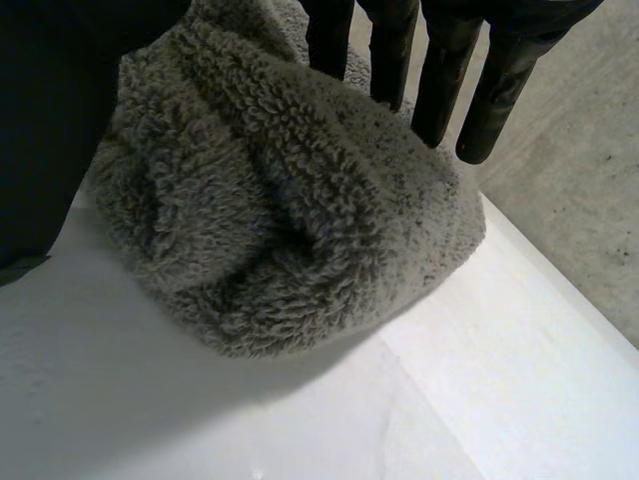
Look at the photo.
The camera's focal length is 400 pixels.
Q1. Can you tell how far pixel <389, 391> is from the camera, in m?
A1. 0.133 m.

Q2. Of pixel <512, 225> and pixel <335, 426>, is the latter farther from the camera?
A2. No.

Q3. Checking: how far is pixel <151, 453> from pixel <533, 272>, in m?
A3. 0.449 m.

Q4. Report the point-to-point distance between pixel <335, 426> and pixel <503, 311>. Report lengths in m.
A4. 0.200 m.

